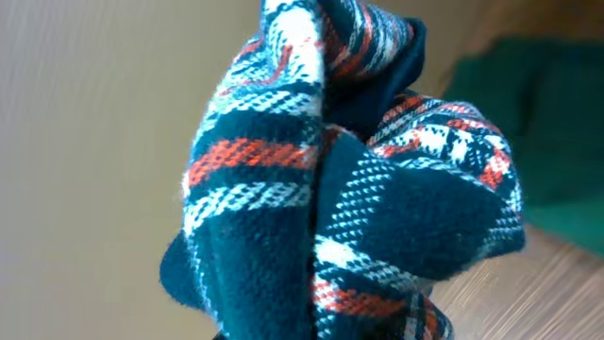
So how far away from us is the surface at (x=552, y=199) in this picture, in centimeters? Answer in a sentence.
From the viewpoint of this photo, the surface at (x=552, y=199) is 27.3 cm away.
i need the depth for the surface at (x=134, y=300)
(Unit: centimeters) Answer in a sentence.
The z-distance from the camera to the surface at (x=134, y=300) is 34.6 cm.
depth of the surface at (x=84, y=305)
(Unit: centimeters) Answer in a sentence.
The camera sees the surface at (x=84, y=305) at a depth of 31.7 cm.
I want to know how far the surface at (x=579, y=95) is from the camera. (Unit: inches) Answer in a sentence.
Along the camera's viewing axis, the surface at (x=579, y=95) is 10.8 in out.
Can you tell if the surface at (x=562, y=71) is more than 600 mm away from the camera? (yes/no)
no
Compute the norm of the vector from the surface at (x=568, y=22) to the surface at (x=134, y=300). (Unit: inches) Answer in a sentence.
In the real scene, the surface at (x=568, y=22) and the surface at (x=134, y=300) are separated by 21.9 in, point to point.
